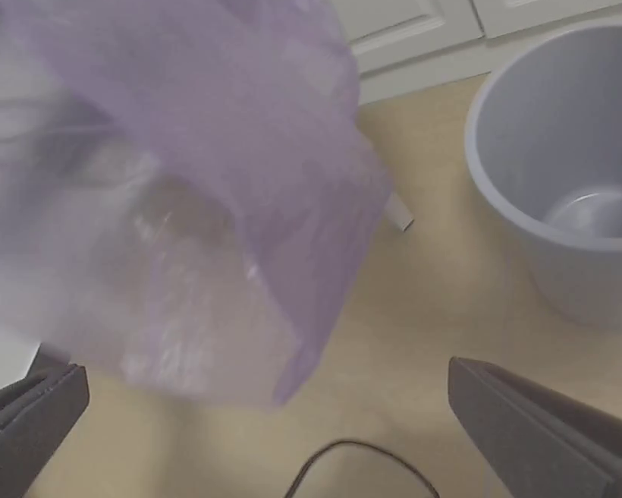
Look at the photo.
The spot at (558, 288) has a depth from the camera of 342 mm.
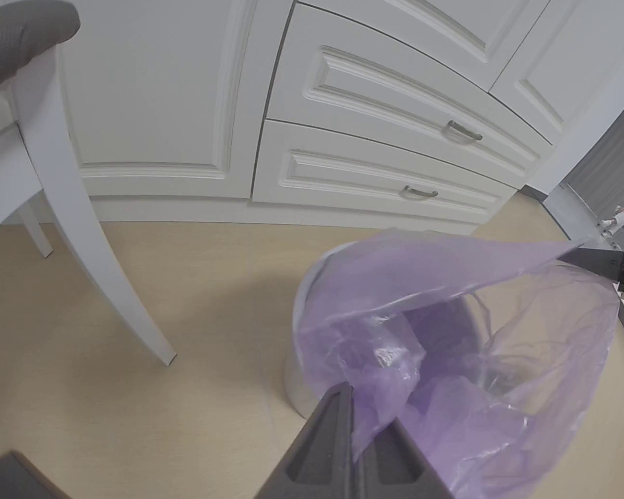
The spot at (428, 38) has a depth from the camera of 297 mm.
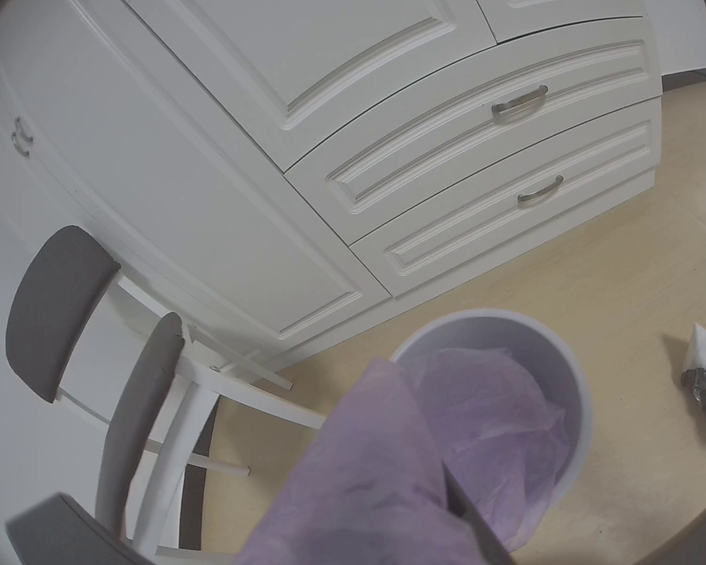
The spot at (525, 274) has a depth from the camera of 479 mm.
